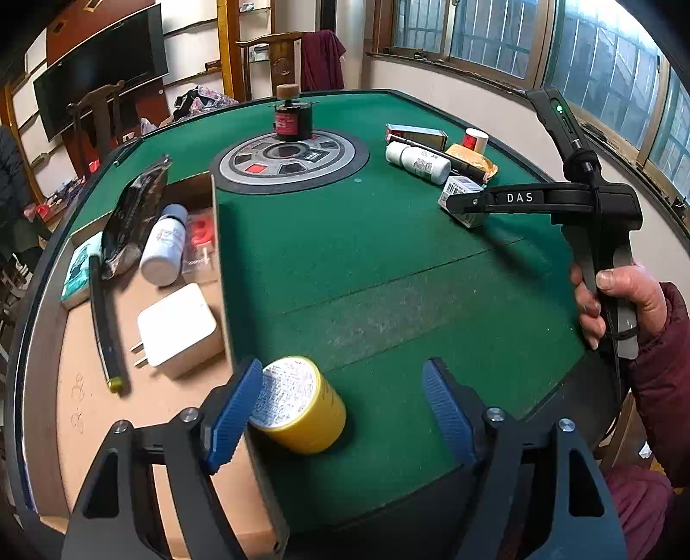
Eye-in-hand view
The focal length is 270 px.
Along the camera's viewing axis, point (x=220, y=162) is 12.8 in out.
Looking through the camera, point (x=532, y=175) is about 14.2 in away.
From the camera, point (x=130, y=378) is more distant than point (x=233, y=417) by 2.2 in.
Relative to the camera, point (x=258, y=302) sits at a depth of 7.2 in.
The picture puts point (x=301, y=208) at a depth of 9.9 in.
The picture puts point (x=516, y=305) at a depth of 7.4 in.
Straight-line distance, point (x=516, y=305) to point (x=220, y=162): 16.0 in.
